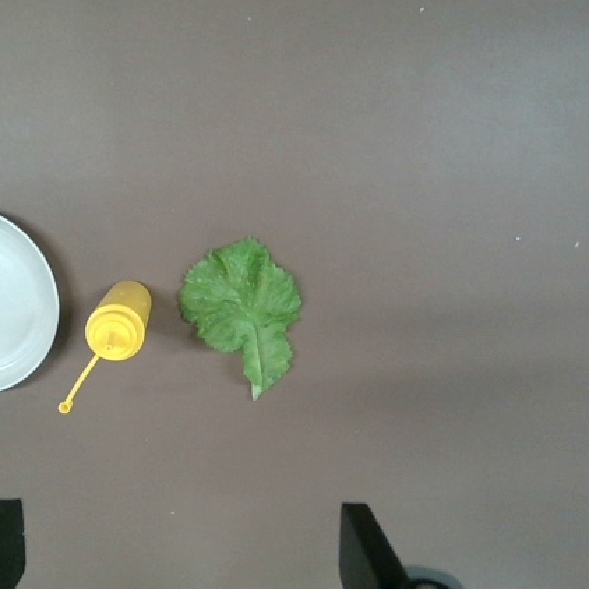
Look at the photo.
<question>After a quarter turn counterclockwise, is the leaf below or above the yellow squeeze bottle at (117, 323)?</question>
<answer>above</answer>
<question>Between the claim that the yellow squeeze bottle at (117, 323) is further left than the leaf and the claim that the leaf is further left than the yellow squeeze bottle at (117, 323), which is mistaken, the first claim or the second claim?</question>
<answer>the second claim</answer>
